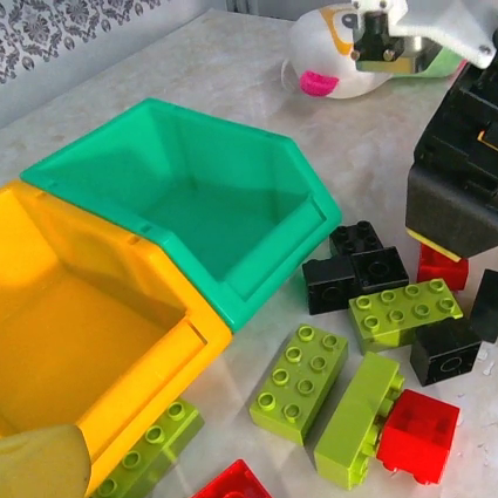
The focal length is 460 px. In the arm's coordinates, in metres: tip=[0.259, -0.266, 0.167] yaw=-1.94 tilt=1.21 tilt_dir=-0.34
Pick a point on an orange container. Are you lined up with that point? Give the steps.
Orange container: pixel (61, 305)
Going straight down, the gripper lands: below the picture
Gap right in the picture ≈ -0.192 m
Gap up in the picture ≈ 0.175 m
Picture right, in the arm's axes = (cos(yaw), sin(yaw)) = (cos(-1.94), sin(-1.94)) = (-0.361, -0.933)
Picture up, in the arm's axes = (-sin(yaw), cos(yaw)) = (0.933, -0.361)
Move = gap right × picture right + gap up × picture up = -0.192 × (-0.361, -0.933) + 0.175 × (0.933, -0.361) = (0.233, 0.116) m
Goal = tip + move = (0.259, -0.266) + (0.233, 0.116) = (0.492, -0.150) m
Length of the move = √(0.233² + 0.116²) = 0.260 m
Lined up (within 0.02 m)? 0.260 ≥ 0.02, so no
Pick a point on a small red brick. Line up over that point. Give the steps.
Small red brick: pixel (418, 436)
Going straight down, the gripper lands: below the picture
Gap right in the picture ≈ 0.042 m
Gap up in the picture ≈ 0.058 m
Picture right, in the arm's axes = (cos(yaw), sin(yaw)) = (cos(-1.94), sin(-1.94)) = (-0.361, -0.933)
Picture up, in the arm's axes = (-sin(yaw), cos(yaw)) = (0.933, -0.361)
Move = gap right × picture right + gap up × picture up = 0.042 × (-0.361, -0.933) + 0.058 × (0.933, -0.361) = (0.039, -0.060) m
Goal = tip + move = (0.259, -0.266) + (0.039, -0.060) = (0.298, -0.326) m
Length of the move = √(0.039² + (-0.060)²) = 0.072 m
Lined up before moving (within 0.02 m)? 0.072 ≥ 0.02, so no
